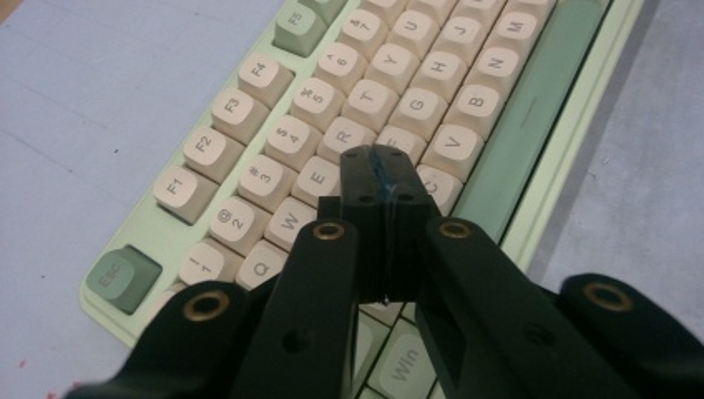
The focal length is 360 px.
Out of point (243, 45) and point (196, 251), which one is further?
point (243, 45)

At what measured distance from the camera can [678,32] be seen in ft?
0.518

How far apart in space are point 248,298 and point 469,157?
0.091 metres

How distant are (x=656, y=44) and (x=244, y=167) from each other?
18.6 cm

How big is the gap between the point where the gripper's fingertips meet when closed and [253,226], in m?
0.047

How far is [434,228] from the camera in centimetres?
7.9

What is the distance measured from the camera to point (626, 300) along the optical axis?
6.1 cm

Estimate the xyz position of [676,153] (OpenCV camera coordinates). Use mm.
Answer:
(127, -18, 140)

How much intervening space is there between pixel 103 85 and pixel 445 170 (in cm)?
21.5

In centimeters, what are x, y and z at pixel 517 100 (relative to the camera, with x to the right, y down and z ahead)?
(6.0, -3.6, 13.1)

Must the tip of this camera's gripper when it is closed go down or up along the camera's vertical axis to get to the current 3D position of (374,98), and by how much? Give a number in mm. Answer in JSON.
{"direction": "up", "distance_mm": 34}

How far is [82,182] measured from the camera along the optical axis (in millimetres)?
195

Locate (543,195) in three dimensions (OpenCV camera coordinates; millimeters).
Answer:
(66, -2, 124)

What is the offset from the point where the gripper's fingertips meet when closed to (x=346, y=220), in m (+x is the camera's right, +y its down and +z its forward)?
(-0.006, 0.009, -0.023)

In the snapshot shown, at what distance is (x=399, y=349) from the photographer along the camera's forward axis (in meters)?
0.108

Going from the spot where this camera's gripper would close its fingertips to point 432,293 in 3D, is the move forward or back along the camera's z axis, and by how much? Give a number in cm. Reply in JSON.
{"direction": "back", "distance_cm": 2.7}

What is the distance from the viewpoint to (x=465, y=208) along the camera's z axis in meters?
0.121

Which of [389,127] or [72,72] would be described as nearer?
[389,127]

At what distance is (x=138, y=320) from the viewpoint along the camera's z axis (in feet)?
0.421

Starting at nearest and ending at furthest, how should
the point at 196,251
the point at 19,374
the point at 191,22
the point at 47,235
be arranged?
the point at 196,251
the point at 19,374
the point at 47,235
the point at 191,22

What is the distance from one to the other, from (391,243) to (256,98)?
95 mm

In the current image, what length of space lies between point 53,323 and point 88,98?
13.1cm

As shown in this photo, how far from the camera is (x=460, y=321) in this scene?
0.064m

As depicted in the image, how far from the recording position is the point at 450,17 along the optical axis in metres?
0.150

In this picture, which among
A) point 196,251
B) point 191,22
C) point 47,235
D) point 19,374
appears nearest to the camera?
point 196,251

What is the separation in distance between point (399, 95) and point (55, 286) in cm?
18.6

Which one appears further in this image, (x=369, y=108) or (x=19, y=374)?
(x=19, y=374)
